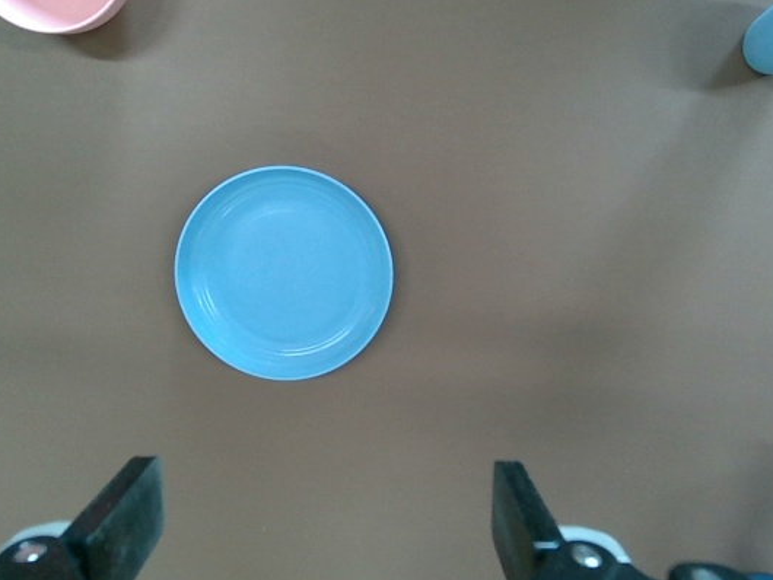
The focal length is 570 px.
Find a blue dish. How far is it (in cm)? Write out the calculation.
Position in the image: (285, 273)
Opposite edges: (174, 273), (393, 273)
Apparent size = 393 − 174 = 219 px
True size ≈ 20.2 cm
Depth = focal length × true size / apparent size = 570 × 20.2 / 219 = 52.6 cm
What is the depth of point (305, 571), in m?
0.59
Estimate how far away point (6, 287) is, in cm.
53.8
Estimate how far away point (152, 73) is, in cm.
50.8
